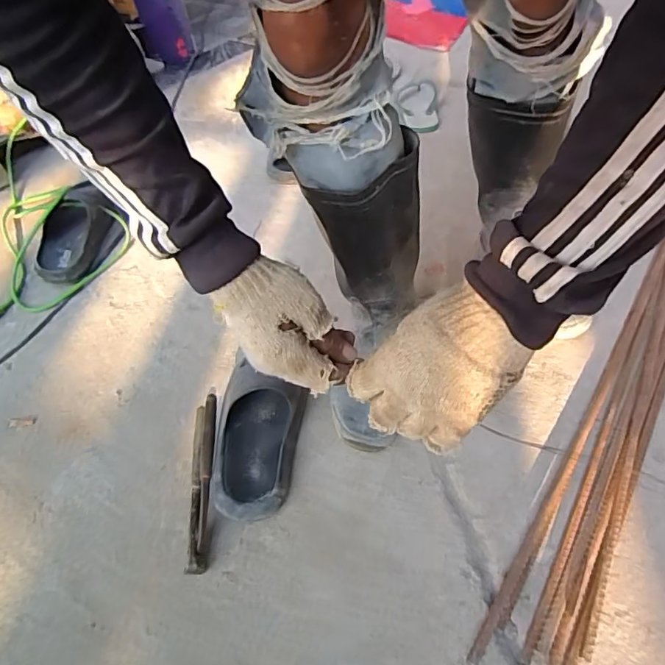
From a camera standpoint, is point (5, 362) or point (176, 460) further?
point (5, 362)

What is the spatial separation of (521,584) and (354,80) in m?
0.535

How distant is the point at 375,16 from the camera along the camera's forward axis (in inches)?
16.73

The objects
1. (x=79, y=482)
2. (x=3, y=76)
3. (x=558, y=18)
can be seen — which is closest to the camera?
(x=3, y=76)

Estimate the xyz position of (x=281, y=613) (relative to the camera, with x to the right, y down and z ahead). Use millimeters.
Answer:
(-57, 313, 553)

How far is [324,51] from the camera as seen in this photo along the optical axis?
39.1cm

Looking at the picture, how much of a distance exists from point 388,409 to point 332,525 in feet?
1.017

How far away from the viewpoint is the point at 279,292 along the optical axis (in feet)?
1.268

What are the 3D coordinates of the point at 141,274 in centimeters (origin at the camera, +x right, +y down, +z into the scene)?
(-38.3, -11.6, 99.7)

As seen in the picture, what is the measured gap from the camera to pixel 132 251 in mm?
1043

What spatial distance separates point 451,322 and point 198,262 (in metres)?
0.195

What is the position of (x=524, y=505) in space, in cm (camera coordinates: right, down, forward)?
(23.6, 21.4, 61.3)

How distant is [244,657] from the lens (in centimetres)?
52.6

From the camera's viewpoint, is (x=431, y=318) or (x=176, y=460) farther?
(x=176, y=460)

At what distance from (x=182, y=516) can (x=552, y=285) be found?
21.51 inches

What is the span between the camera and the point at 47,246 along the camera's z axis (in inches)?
38.33

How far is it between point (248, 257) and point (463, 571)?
0.434 meters

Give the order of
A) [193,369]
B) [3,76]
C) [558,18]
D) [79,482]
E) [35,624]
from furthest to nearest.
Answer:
[193,369] → [79,482] → [35,624] → [558,18] → [3,76]

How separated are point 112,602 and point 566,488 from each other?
55.8cm

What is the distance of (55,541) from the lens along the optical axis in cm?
63.1

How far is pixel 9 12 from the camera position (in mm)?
277

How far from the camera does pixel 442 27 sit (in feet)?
6.198
